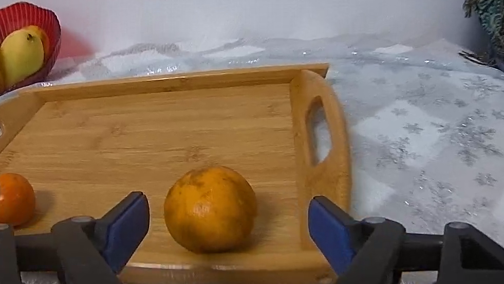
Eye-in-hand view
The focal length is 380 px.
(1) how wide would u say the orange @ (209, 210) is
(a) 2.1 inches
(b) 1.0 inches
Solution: a
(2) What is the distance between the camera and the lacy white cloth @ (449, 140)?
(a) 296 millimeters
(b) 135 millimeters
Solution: a
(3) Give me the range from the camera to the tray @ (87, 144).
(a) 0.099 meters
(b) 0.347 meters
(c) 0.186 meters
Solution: b
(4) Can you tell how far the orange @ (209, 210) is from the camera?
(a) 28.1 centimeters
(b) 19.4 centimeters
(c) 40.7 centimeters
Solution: b
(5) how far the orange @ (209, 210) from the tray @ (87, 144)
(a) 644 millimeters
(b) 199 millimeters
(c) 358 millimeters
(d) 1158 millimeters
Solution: b
